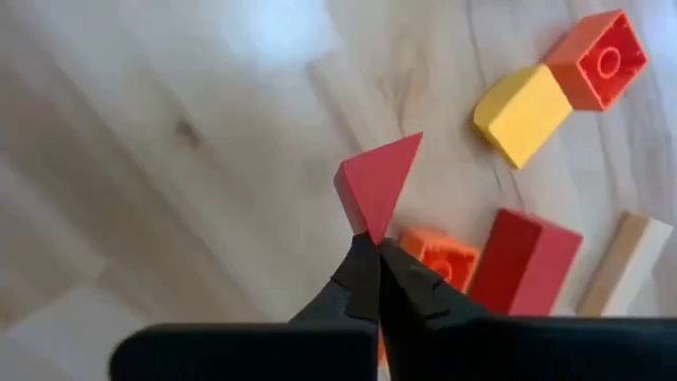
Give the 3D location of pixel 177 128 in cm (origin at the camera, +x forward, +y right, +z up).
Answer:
(13.2, -6.5, 2.5)

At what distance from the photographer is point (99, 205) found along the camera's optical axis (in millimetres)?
131

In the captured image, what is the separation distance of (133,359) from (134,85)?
0.119 meters

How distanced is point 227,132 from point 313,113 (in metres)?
0.036

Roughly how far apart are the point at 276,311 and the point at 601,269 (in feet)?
0.680

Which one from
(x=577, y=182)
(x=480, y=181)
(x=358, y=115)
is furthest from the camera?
(x=577, y=182)

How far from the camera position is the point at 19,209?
0.124 meters

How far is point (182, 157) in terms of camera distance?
0.136 meters

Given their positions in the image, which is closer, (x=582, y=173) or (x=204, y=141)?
(x=204, y=141)

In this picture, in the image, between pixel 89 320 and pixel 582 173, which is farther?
pixel 582 173

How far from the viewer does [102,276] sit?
0.453 feet

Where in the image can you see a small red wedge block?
(378, 182)

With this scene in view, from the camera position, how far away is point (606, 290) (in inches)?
8.55

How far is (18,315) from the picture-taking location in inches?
5.23

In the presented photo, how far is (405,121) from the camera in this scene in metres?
0.159

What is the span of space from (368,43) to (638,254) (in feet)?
0.690

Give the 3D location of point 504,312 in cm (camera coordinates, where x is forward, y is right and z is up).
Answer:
(17.1, 7.9, -6.0)

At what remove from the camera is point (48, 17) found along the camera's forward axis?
0.370ft
